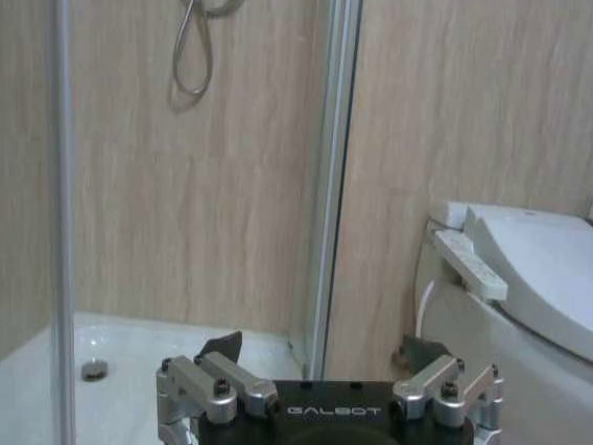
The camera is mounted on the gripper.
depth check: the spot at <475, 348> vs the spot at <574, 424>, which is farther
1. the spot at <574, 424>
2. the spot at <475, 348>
2.
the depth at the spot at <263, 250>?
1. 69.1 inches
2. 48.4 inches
2.
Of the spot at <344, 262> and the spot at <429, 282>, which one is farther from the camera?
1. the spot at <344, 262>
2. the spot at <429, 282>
1.
